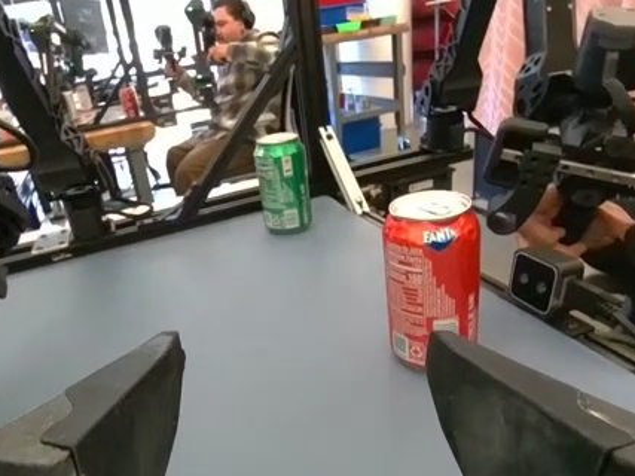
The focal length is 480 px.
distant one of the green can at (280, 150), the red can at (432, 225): The green can.
